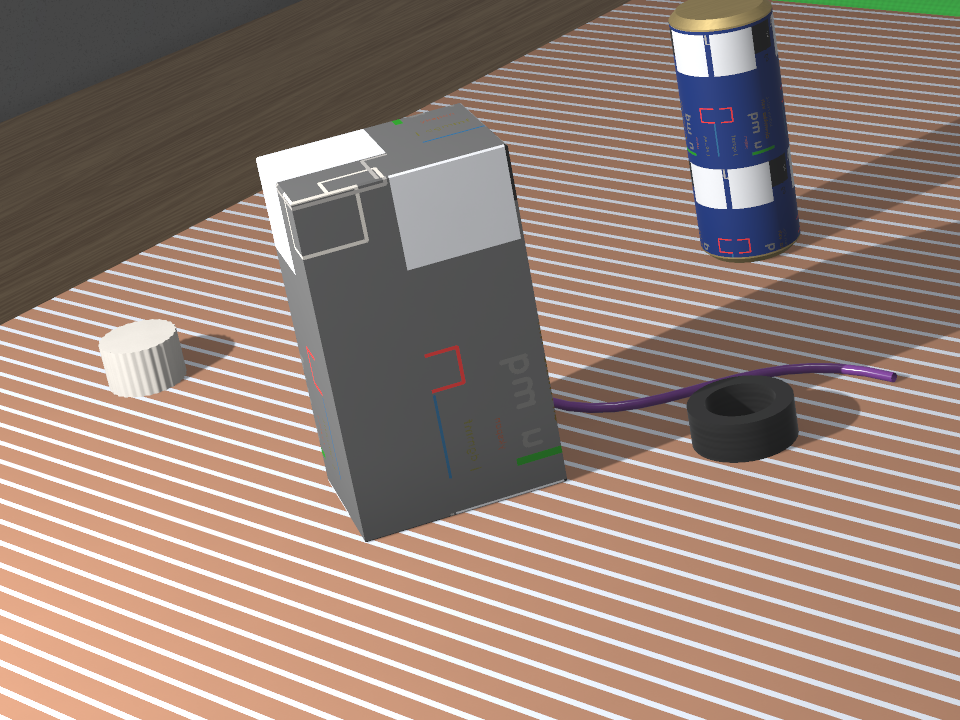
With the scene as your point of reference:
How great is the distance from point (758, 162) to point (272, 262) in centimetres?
30.2

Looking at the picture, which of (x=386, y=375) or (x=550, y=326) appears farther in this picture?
(x=550, y=326)

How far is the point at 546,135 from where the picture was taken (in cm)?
149.2

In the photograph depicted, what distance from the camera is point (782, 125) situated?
1239 millimetres

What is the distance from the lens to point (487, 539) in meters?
1.040

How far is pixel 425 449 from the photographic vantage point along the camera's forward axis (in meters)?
1.048

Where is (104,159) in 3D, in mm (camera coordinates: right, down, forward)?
(-653, -349, 4185)

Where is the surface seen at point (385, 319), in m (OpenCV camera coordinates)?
(-0.040, -0.017, 1.020)

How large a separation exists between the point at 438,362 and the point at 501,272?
1.87 inches

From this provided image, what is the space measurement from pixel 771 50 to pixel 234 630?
0.426m

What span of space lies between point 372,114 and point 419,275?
124.59 inches

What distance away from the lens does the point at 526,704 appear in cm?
91.8

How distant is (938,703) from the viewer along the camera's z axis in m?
0.872

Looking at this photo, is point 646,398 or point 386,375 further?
point 646,398

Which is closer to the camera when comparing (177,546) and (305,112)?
(177,546)

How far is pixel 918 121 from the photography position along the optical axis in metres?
1.403

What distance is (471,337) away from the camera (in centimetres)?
103.6

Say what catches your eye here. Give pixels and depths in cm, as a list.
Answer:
- box [415, 318]: 102.4 cm
